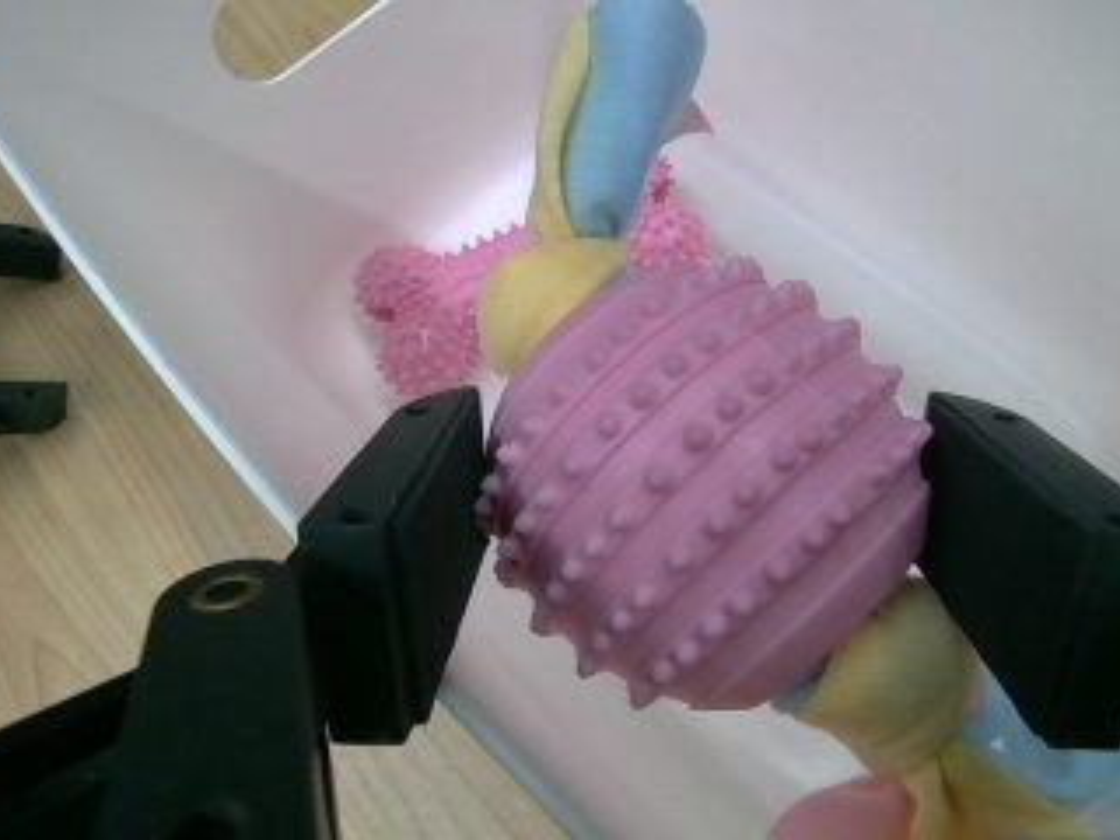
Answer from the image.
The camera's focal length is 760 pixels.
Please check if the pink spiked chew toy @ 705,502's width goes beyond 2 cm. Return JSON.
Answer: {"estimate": true}
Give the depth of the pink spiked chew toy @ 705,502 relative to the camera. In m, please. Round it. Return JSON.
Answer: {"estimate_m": 0.08}
